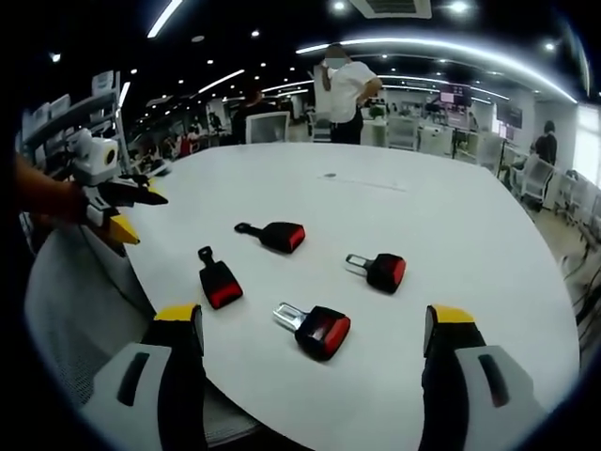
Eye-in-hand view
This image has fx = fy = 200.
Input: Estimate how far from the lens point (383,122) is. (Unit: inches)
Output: 110.1 inches.
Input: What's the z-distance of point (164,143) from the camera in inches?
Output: 183.9 inches.
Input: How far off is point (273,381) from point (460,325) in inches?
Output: 7.2 inches.
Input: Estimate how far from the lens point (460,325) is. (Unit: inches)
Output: 2.5 inches.
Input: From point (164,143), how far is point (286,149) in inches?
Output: 233.3 inches.
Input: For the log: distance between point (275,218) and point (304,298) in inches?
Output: 9.0 inches.
